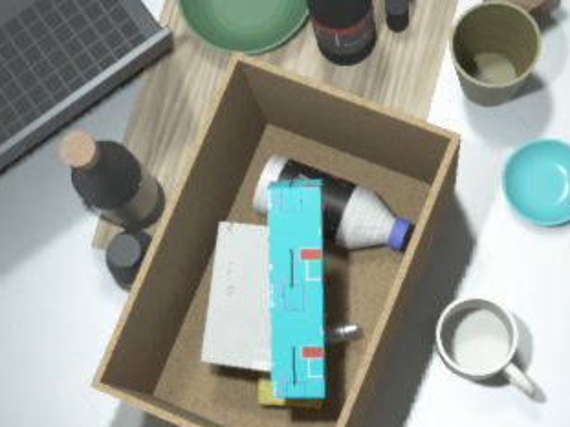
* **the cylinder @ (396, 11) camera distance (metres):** 1.27
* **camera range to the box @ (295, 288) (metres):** 1.12
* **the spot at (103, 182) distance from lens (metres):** 1.15
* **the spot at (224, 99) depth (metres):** 1.11
